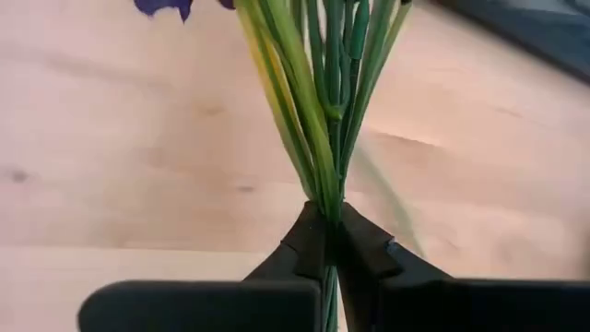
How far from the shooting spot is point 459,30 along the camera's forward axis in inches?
10.85

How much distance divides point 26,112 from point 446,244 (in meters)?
0.32

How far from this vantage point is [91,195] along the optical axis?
0.16 meters

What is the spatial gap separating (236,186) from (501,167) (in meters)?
0.27

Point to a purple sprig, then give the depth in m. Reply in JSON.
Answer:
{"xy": [322, 101], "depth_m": 0.096}

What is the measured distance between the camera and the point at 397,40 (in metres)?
0.24

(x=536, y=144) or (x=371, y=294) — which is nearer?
(x=371, y=294)

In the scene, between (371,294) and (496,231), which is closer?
(371,294)

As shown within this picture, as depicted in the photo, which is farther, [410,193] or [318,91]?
[410,193]

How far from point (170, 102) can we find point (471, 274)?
0.30 m

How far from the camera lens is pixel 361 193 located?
23.2cm

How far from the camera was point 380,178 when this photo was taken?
0.787 feet

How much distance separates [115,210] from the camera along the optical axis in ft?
0.54

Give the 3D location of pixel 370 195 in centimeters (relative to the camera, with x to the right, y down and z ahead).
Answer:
(5.7, 2.1, 23.6)

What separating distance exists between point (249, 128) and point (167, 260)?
95mm

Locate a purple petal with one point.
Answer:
[163,3]

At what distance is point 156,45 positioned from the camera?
17.2 cm

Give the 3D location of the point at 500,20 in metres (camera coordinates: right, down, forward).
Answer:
(0.192, -0.141, 0.280)

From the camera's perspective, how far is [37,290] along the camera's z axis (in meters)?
0.15
